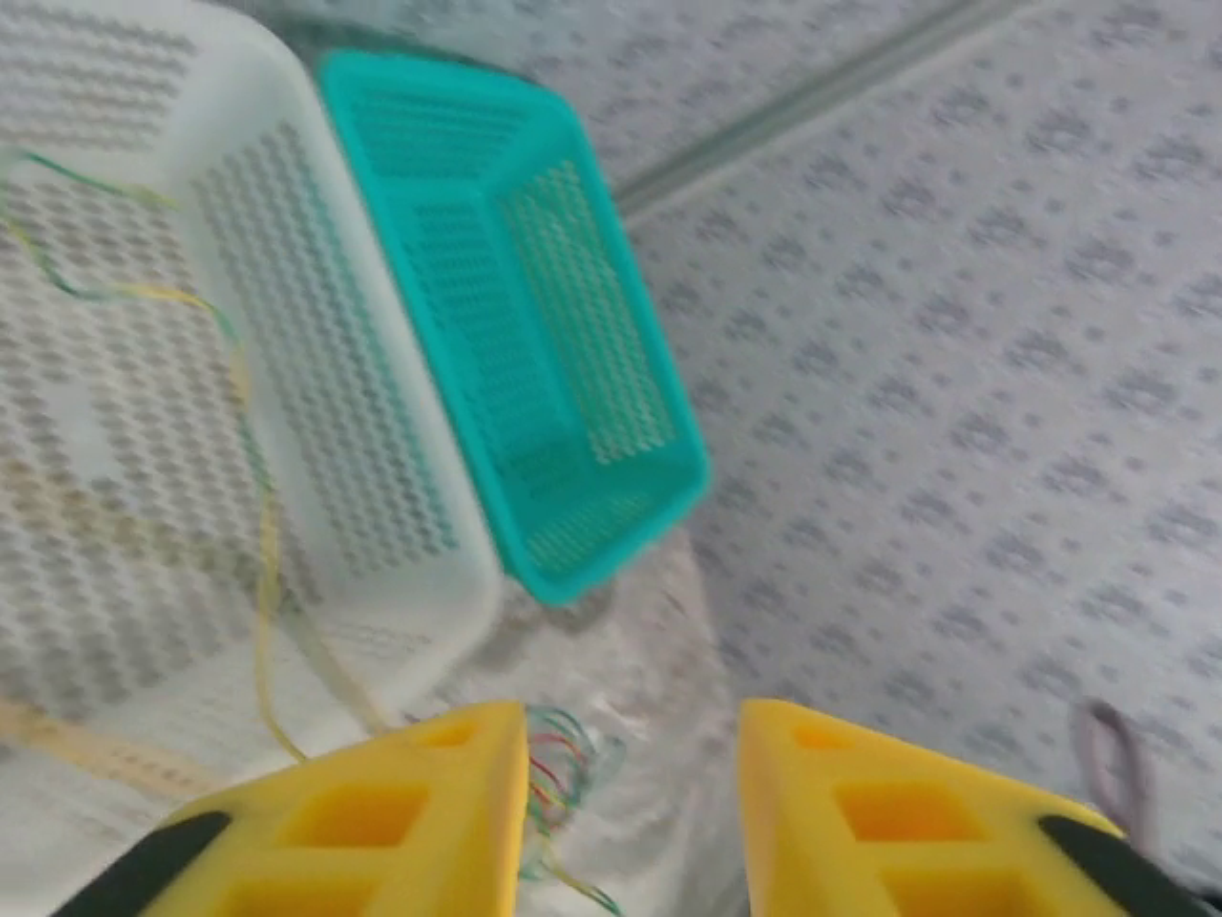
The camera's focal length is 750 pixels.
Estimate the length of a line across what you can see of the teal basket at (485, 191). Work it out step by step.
Physical size ≈ 35.7 cm
Edge pixels: (434, 61), (626, 558)
Apparent size = √((626 − 434)² + (558 − 61)²) = 533 px
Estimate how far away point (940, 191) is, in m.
0.696
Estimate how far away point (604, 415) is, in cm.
67.0
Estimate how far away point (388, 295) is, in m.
0.410
